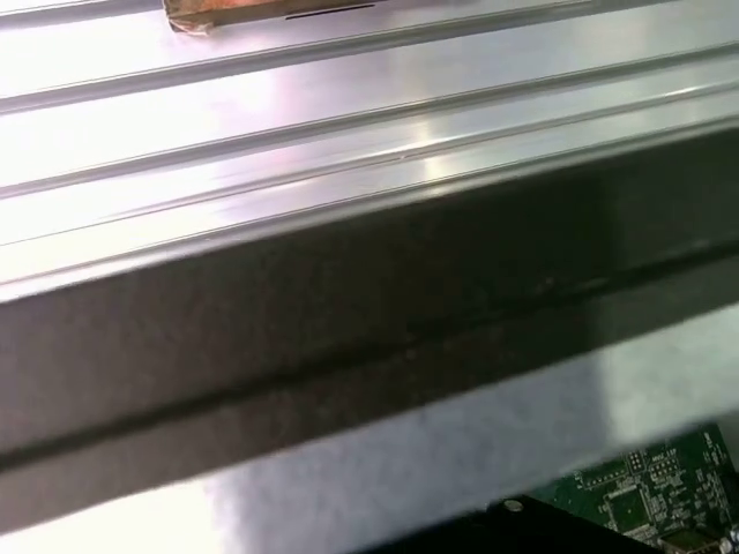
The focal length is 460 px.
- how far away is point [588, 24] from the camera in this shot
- About 0.237 metres from the camera.
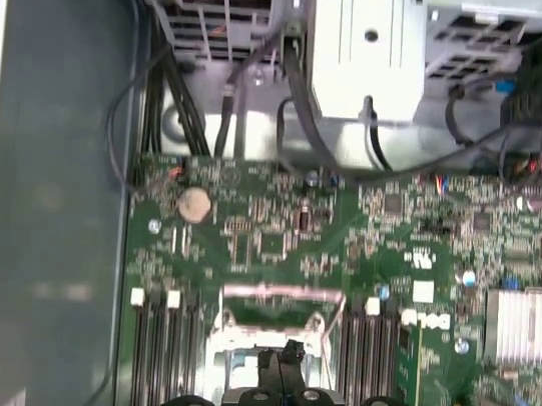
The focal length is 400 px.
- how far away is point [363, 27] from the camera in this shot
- About 0.170 metres from the camera.
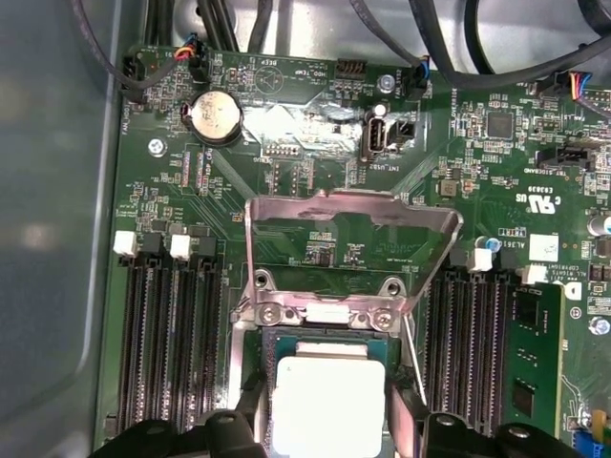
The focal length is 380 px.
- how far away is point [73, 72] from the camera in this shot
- About 0.128 metres from the camera.
